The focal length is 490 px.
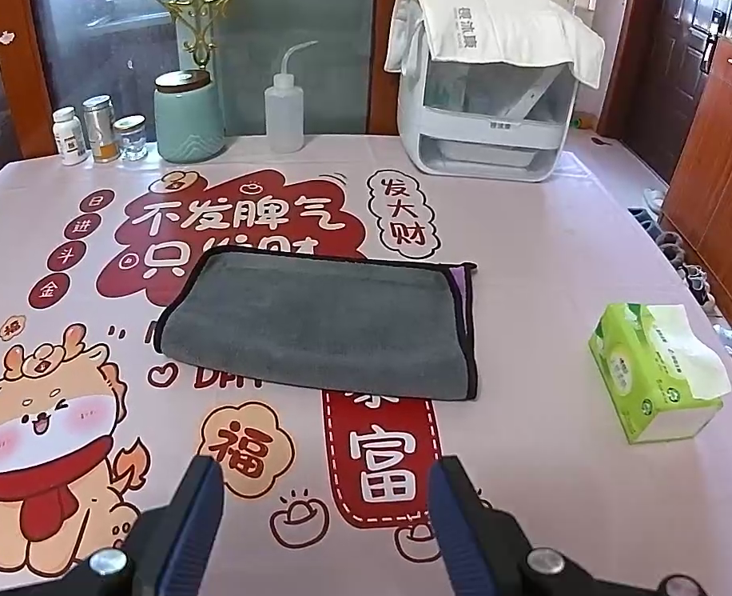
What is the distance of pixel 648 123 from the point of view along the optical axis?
273.7cm

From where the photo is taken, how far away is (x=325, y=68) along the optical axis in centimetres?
80.6

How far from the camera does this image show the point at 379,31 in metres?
0.755

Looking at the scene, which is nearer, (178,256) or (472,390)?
(472,390)

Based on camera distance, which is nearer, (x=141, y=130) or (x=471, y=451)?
(x=471, y=451)

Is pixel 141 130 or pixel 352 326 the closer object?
pixel 352 326

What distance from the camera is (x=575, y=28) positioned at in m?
0.593

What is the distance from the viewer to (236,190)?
0.683m

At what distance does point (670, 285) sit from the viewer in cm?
60.4

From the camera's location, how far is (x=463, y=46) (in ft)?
1.908

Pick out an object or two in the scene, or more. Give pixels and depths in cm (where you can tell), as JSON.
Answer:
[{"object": "dark door", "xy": [691, 21]}, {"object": "folded grey microfibre towel", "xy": [324, 329], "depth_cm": 47.6}]

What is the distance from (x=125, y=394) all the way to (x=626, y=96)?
3.503 meters

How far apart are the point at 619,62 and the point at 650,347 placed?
314.3 cm

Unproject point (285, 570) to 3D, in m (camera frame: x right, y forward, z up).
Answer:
(-0.055, 0.310, -0.195)

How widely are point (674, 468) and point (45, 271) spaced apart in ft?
2.474

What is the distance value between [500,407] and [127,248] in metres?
0.479

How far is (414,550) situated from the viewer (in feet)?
1.084

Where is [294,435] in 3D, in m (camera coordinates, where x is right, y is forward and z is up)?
(-0.059, 0.397, -0.115)
